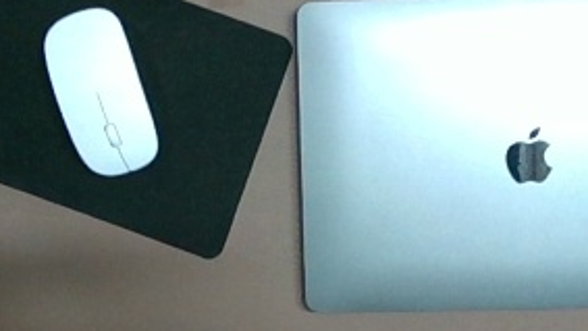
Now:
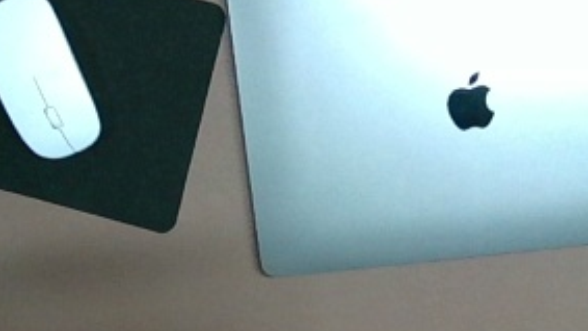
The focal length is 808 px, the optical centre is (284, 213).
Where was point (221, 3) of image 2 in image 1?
[290, 37]
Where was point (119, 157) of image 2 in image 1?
[172, 180]
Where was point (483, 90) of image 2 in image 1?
[542, 145]
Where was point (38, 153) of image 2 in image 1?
[92, 168]
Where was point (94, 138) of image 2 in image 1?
[150, 159]
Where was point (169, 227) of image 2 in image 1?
[215, 254]
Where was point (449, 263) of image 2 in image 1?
[492, 313]
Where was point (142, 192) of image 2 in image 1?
[192, 217]
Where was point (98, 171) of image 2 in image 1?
[150, 192]
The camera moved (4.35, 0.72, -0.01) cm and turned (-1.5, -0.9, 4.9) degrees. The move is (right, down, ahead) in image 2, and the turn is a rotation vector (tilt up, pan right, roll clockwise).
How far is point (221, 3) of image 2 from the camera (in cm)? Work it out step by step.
Match in image 1: (290, 37)
Lens distortion: small
Corrected for the turn = (290, 37) rotated by (1.5, 0.9, -4.9) degrees = (287, 14)
Disparity in x = 287 - 221 = 66 px
Pixels from centre = 287 - 284 = 3 px
Depth = (focal length * move right - pixels from centre * move ahead) / disparity = (808 * 4.35 - 3 * (-0.01)) / 66 = (3514.8 - (-0.03)) / 66 = 3514.83 / 66 = 53.3 cm
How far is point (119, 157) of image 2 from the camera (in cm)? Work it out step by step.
Match in image 1: (172, 180)
Lens distortion: small
Corrected for the turn = (172, 180) rotated by (1.5, 0.9, -4.9) degrees = (181, 168)
Disparity in x = 181 - 119 = 62 px
Pixels from centre = 181 - 284 = -103 px
Depth = (focal length * move right - pixels from centre * move ahead) / disparity = (808 * 4.35 - (-103) * (-0.01)) / 62 = (3514.8 - 1.03) / 62 = 3513.77 / 62 = 56.7 cm
